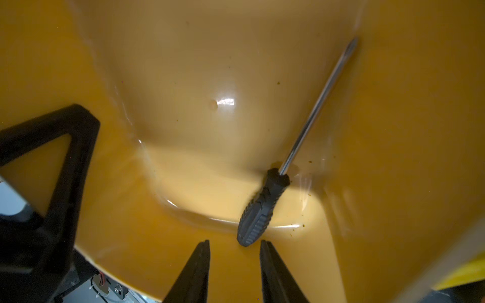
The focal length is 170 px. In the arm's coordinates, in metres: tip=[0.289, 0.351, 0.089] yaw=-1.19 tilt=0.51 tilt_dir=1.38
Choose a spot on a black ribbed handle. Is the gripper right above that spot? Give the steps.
Black ribbed handle: at (256, 216)
Spot straight below the gripper: (259, 213)
Offset right in the image: about -0.002 m
Offset up in the image: about -0.003 m
Image right, in the arm's axes = (cos(yaw), sin(yaw)) = (cos(-1.19), sin(-1.19)) = (0.372, -0.928)
Image up, in the arm's axes = (-sin(yaw), cos(yaw)) = (0.928, 0.372)
Move = offset right * image right + offset up * image up = -0.002 * (0.372, -0.928) + (-0.003) * (0.928, 0.372) = (-0.004, 0.001) m
Target = tip + move = (0.289, 0.351) + (-0.004, 0.001) = (0.285, 0.352) m
Length of the move = sqrt((-0.004)^2 + 0.001^2) = 0.004 m
Lined up (within 0.02 m)? 0.004 < 0.02, so yes
